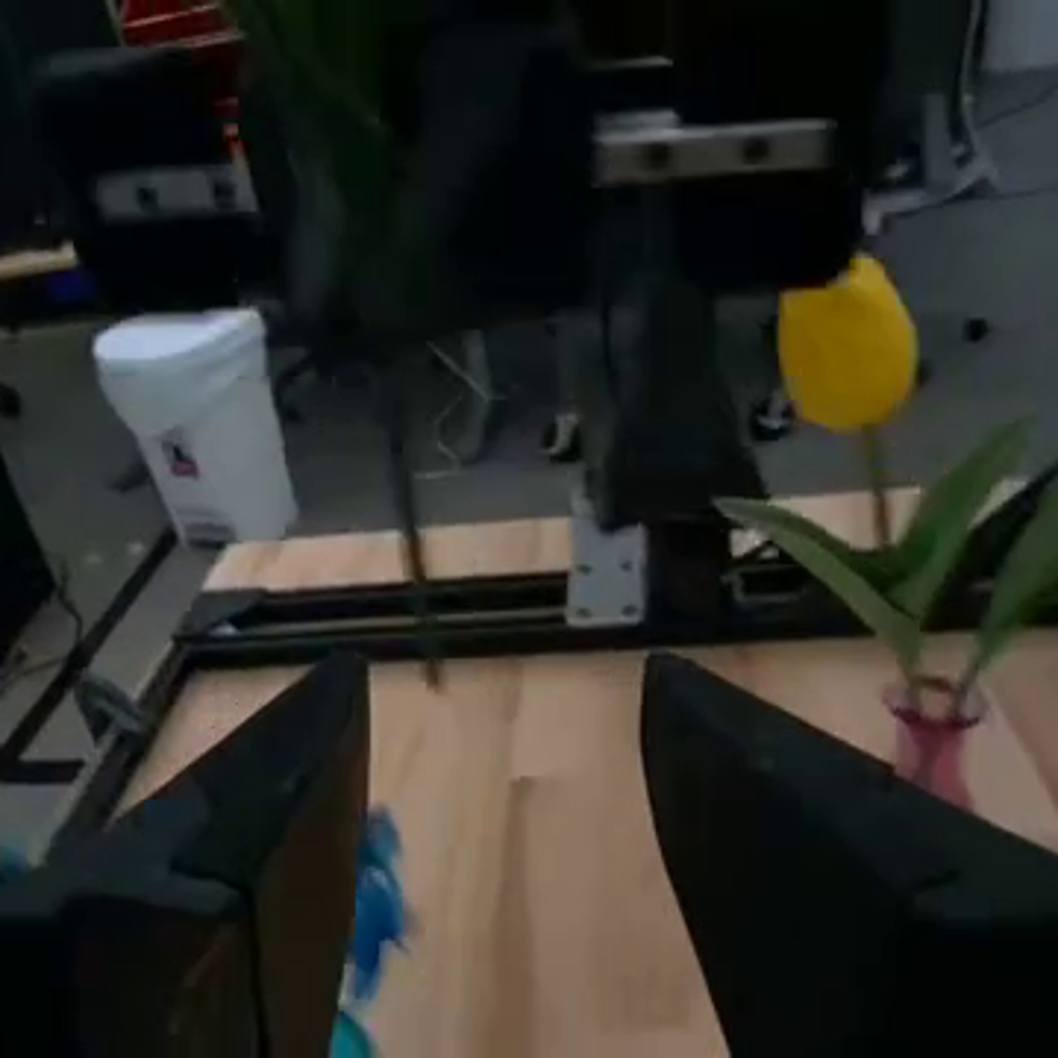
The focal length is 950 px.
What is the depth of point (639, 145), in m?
0.195
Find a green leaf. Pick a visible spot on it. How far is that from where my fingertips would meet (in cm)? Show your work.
Where the fingertips would meet: pixel (520, 703), depth: about 11.0 cm
Green leaf: pixel (821, 553), depth: about 30.4 cm
Forward = object depth - fingertip depth = 30.4 - 11.0 = 19.4 cm
Right of the fingertips: about 11.4 cm
Down from the fingertips: about -1.4 cm
Distance = sqrt(forward^2 + right^2 + down^2) = sqrt(19.4^2 + 11.4^2 + (-1.4)^2) = 22.5 cm
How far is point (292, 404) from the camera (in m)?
3.408
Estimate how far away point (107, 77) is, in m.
0.213
